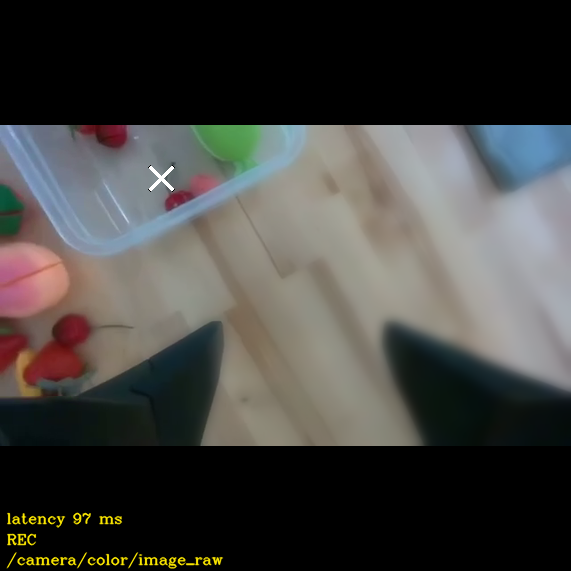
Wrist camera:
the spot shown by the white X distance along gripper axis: 166 millimeters
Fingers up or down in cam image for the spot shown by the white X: up
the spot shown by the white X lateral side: left
